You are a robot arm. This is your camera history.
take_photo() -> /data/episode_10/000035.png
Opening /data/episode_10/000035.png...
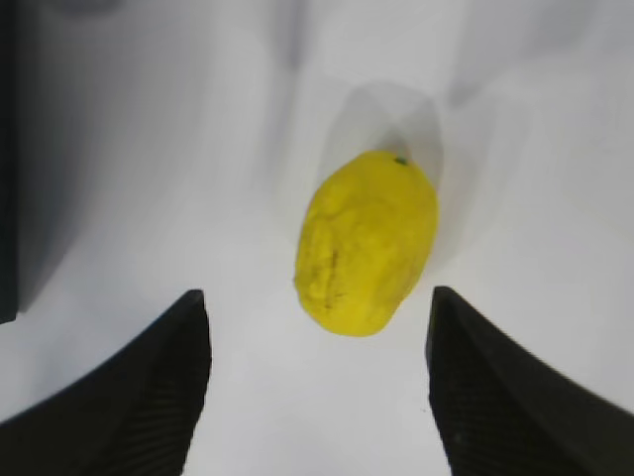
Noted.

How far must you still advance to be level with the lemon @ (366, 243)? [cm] Measured along the approach axis, the fingertips are short of the lemon @ (366, 243) by 4.5cm.
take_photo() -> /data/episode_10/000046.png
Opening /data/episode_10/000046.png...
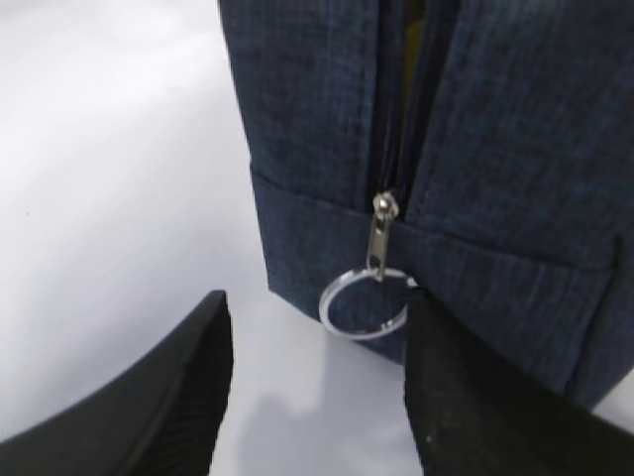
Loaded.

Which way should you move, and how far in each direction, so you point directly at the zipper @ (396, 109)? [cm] The gripper is lined up with the zipper @ (396, 109) once it moves 1.8cm to the right and 5.1cm up.
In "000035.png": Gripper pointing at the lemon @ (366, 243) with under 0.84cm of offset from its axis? no
